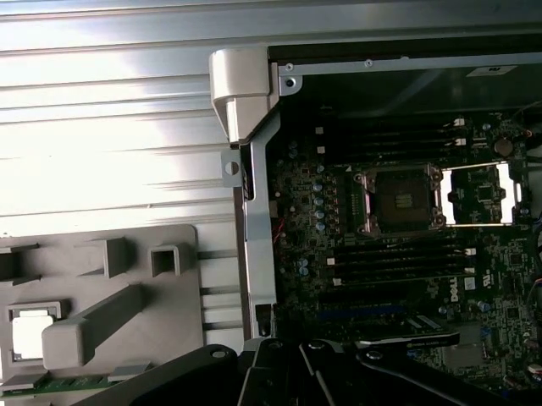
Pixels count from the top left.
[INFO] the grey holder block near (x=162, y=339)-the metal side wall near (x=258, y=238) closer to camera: the metal side wall
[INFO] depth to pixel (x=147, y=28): 14.6in
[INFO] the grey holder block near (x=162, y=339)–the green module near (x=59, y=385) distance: 4.4in
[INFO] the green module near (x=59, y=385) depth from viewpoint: 13.7in
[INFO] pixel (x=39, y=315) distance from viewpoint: 13.7in
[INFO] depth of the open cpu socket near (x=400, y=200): 14.1in
